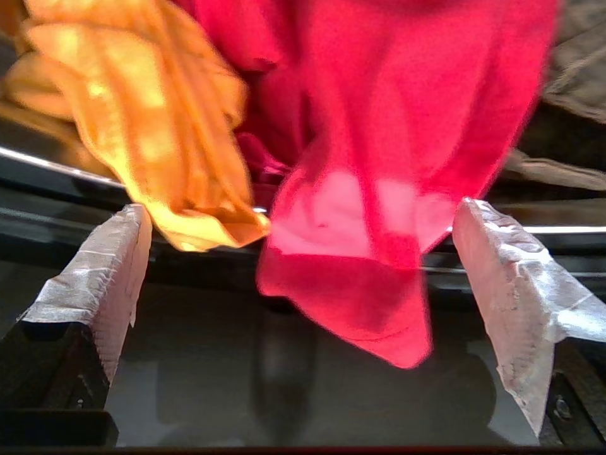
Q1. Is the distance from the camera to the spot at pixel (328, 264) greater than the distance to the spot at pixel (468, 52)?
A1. yep

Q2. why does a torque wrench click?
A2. It clicks to signal that the set torque has been reached, so you know to stop tightening.

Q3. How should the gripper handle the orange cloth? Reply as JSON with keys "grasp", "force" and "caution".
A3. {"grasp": "pinch a fold near the lower hanging end", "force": "light but firm enough not to slip", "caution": "lift slowly so it doesn't drag neighbouring fabric along"}

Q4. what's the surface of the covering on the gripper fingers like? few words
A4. wrinkled, shiny, tape-like

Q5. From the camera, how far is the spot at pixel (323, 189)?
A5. 12.2 cm

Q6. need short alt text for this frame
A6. Gripper facing bright fabrics draped over a rim

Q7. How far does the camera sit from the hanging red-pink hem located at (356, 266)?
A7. 13.3 cm

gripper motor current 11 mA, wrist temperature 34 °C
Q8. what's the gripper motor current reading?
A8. The gripper motor current is 11 mA.

